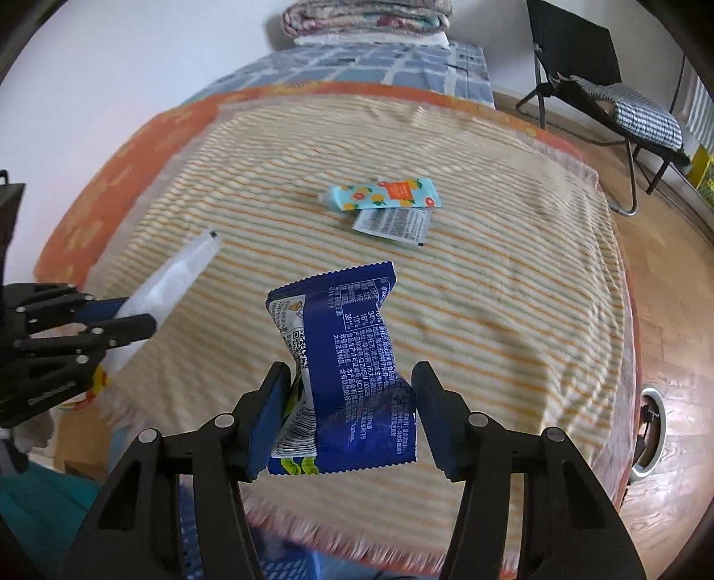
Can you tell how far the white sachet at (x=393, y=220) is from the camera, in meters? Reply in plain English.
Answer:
0.218 metres.
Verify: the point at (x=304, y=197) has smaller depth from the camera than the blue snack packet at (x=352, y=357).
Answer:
no
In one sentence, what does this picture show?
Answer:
It shows a robot's view of a room, with black grippers handling packets over a striped cloth.
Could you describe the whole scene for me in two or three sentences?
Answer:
A black gripper holds a dark blue packet with white printing above a surface covered by a cream and orange striped cloth with a fringed edge. A few other small packets are on or above the cloth, and another black gripper reaches in from the left holding a whitish one. In the background are folded bedding, a black chair with a checked cloth on it, and a wood-look floor.
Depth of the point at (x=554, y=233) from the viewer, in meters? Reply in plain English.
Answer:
About 0.214 metres from the camera.
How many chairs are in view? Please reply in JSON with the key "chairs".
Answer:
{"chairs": 1}
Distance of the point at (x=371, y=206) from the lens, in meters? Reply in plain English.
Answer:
Looks like 0.220 metres.
